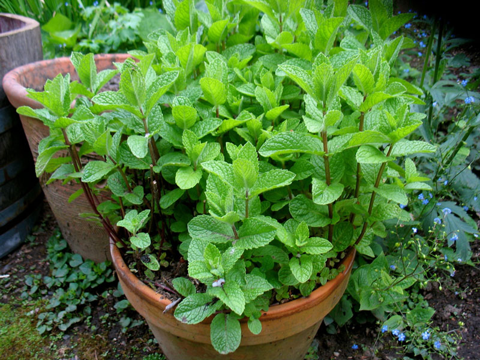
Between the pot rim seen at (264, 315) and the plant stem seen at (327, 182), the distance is 17.1 cm.
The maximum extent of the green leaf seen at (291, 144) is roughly 6.7 cm.
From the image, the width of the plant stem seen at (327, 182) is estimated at 0.4 cm.
